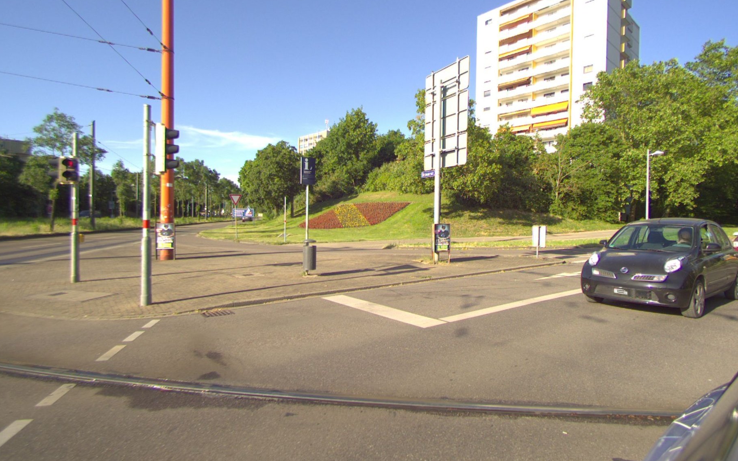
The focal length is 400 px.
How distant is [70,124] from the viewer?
27288 mm

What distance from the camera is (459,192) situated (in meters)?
37.8

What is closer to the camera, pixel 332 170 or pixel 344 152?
pixel 344 152

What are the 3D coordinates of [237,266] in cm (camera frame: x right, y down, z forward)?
(-406, 105, 1241)

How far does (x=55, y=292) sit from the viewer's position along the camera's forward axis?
27.1 ft

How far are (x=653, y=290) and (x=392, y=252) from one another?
36.9ft

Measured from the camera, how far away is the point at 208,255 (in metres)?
15.4

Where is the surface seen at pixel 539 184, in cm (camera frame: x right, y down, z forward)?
(1676, -434, 3981)

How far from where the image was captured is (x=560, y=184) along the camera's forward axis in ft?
129

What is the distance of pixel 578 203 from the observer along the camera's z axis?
40.4 metres

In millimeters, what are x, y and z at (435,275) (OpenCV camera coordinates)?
(1719, 1101, 10495)

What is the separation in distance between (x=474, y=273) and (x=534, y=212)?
2968 centimetres

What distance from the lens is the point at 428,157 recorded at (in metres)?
14.3

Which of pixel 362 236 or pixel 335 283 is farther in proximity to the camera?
pixel 362 236

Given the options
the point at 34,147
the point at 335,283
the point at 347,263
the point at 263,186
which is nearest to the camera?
the point at 335,283

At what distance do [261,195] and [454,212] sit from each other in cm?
1974

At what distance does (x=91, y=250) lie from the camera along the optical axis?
17488 mm

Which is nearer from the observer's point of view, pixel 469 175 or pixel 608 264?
pixel 608 264

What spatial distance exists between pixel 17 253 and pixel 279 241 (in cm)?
1173

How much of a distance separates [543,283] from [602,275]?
2.60 metres

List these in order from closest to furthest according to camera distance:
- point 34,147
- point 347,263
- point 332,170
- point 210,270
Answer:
point 210,270, point 347,263, point 34,147, point 332,170

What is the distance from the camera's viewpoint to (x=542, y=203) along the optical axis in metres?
39.6

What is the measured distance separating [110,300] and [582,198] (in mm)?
44479
